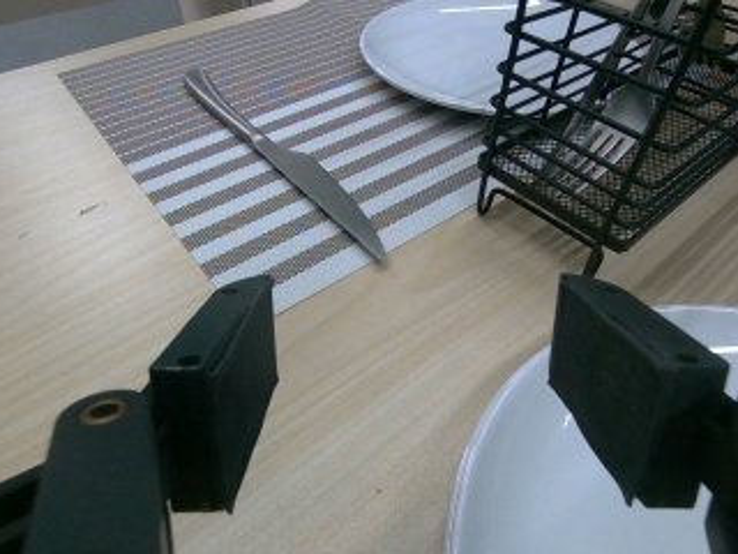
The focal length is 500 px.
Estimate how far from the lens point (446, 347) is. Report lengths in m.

0.205 metres

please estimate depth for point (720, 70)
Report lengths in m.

0.349 metres

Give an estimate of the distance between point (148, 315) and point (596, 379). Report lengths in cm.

18.9 centimetres

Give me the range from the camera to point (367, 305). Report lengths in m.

0.220 metres

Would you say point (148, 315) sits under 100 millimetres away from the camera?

no

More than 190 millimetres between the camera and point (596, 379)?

no

